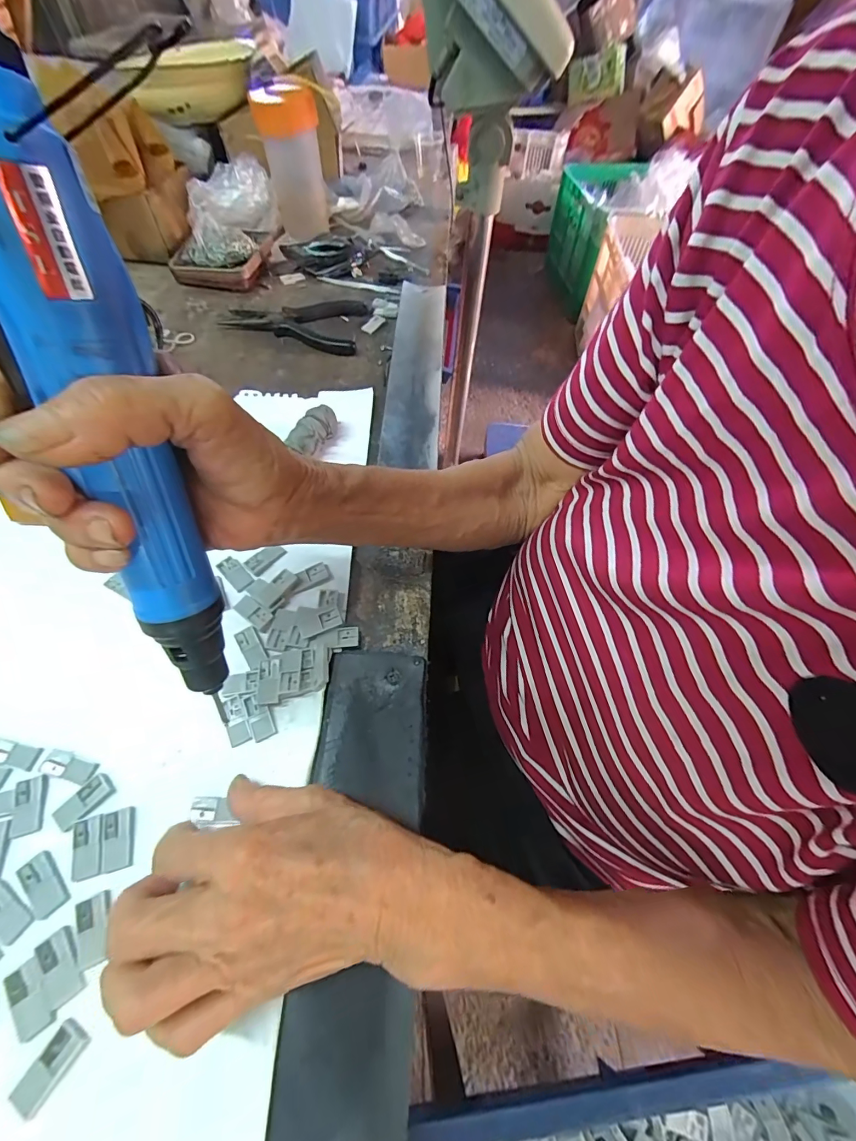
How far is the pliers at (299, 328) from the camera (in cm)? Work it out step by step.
Edges: (225, 317), (370, 317)
Actual size across the view ≈ 15.6 cm
Size in pixels = 370 - 225 = 145 px
Focal length ≈ 430 px
Distance = focal length * actual size / size in pixels = 430 * 15.6 / 145 = 46.3 cm
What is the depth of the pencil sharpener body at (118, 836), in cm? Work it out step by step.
Edges: (118, 810), (118, 871)
Actual size across the view ≈ 3.1 cm
Size in pixels = 871 - 810 = 61 px
Distance = focal length * actual size / size in pixels = 430 * 3.1 / 61 = 21.9 cm
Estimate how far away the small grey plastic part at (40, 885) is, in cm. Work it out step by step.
Edges: (32, 858), (55, 912)
Actual size across the view ≈ 2.9 cm
Size in pixels = sqrt((55 - 32)^2 + (912 - 858)^2) = 59 px
Distance = focal length * actual size / size in pixels = 430 * 2.9 / 59 = 21.1 cm
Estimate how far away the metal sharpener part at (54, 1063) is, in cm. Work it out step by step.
Edges: (81, 1026), (16, 1112)
Actual size across the view ≈ 4.5 cm
Size in pixels = sqrt((81 - 16)^2 + (1112 - 1026)^2) = 108 px
Distance = focal length * actual size / size in pixels = 430 * 4.5 / 108 = 17.9 cm
